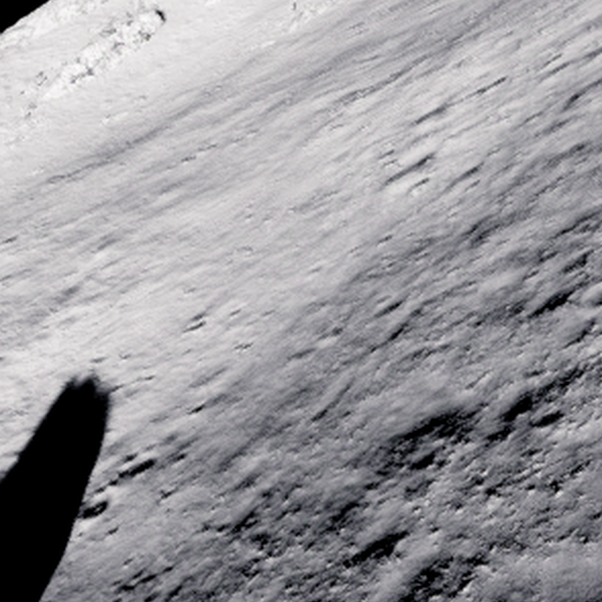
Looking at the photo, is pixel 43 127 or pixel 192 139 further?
pixel 43 127

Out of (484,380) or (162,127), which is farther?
(162,127)

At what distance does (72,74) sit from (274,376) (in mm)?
52095

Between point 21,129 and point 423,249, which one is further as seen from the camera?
point 21,129

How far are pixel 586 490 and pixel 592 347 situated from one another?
7.19 feet

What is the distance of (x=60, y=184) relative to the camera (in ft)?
144

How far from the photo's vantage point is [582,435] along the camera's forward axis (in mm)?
6764

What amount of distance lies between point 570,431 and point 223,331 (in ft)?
39.0

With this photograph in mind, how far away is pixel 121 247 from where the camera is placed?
28074mm

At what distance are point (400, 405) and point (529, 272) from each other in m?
3.00

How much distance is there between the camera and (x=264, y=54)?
158ft

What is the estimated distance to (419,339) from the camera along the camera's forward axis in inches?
434

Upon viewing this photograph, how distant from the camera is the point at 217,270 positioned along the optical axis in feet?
70.6

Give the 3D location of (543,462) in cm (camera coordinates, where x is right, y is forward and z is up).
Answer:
(271, 688, -180)

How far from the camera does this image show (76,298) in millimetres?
26322

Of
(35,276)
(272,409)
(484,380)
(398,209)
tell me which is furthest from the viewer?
(35,276)

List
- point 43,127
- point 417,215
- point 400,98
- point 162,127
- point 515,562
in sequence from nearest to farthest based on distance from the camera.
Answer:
point 515,562 < point 417,215 < point 400,98 < point 162,127 < point 43,127

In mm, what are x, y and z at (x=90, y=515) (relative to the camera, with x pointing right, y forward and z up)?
(-4351, 14532, -4583)

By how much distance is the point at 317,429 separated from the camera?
1115 centimetres

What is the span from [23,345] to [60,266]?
555 cm

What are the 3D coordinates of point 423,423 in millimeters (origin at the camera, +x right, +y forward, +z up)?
(1771, 9078, -1752)

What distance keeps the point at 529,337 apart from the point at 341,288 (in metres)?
6.75

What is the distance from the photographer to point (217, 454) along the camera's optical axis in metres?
13.0
